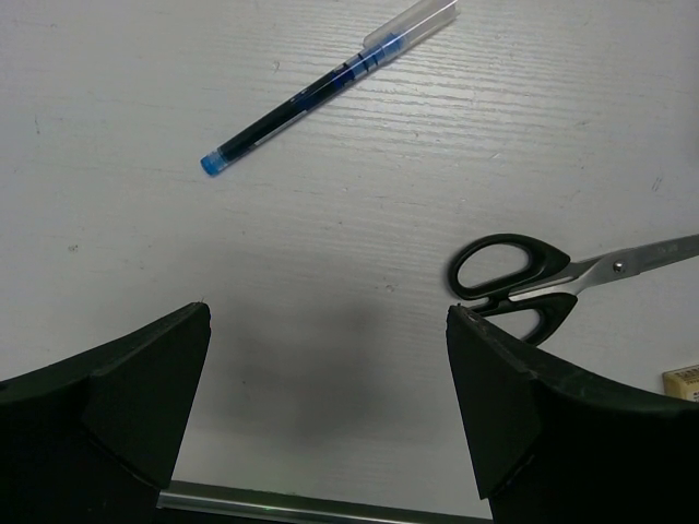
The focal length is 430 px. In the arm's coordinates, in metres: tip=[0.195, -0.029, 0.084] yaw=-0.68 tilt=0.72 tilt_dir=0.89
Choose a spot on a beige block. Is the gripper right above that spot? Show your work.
Beige block: pixel (683, 378)
Spot straight below the gripper: (331, 274)
Error right in the picture ≈ 0.185 m
Error up in the picture ≈ -0.054 m
Picture right, in the arm's axes = (cos(yaw), sin(yaw)) = (cos(-0.68), sin(-0.68)) = (0.778, -0.629)
Picture up, in the arm's axes = (-sin(yaw), cos(yaw)) = (0.629, 0.778)
Move = error right × picture right + error up × picture up = 0.185 × (0.778, -0.629) + (-0.054) × (0.629, 0.778) = (0.110, -0.158) m
New position = tip + move = (0.195, -0.029) + (0.110, -0.158) = (0.305, -0.187) m
Distance to move = √(0.110² + (-0.158)²) = 0.193 m
Lined up (within 0.02 m)? 0.193 ≥ 0.02, so no
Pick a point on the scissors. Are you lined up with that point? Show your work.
Scissors: pixel (524, 278)
Spot straight below the gripper: (331, 274)
Error right in the picture ≈ 0.098 m
Error up in the picture ≈ 0.000 m
Picture right, in the arm's axes = (cos(yaw), sin(yaw)) = (cos(-0.68), sin(-0.68)) = (0.778, -0.629)
Picture up, in the arm's axes = (-sin(yaw), cos(yaw)) = (0.629, 0.778)
Move = error right × picture right + error up × picture up = 0.098 × (0.778, -0.629) + 0.000 × (0.629, 0.778) = (0.076, -0.062) m
New position = tip + move = (0.195, -0.029) + (0.076, -0.062) = (0.271, -0.091) m
Distance to move = √(0.076² + (-0.062)²) = 0.098 m
Lined up (within 0.02 m)? 0.098 ≥ 0.02, so no
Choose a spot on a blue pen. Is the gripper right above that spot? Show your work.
Blue pen: pixel (329, 82)
Spot straight below the gripper: (331, 274)
Error right in the picture ≈ -0.001 m
Error up in the picture ≈ 0.094 m
Picture right, in the arm's axes = (cos(yaw), sin(yaw)) = (cos(-0.68), sin(-0.68)) = (0.778, -0.629)
Picture up, in the arm's axes = (-sin(yaw), cos(yaw)) = (0.629, 0.778)
Move = error right × picture right + error up × picture up = -0.001 × (0.778, -0.629) + 0.094 × (0.629, 0.778) = (0.058, 0.074) m
New position = tip + move = (0.195, -0.029) + (0.058, 0.074) = (0.253, 0.045) m
Distance to move = √(0.058² + 0.074²) = 0.094 m
Lined up (within 0.02 m)? 0.094 ≥ 0.02, so no
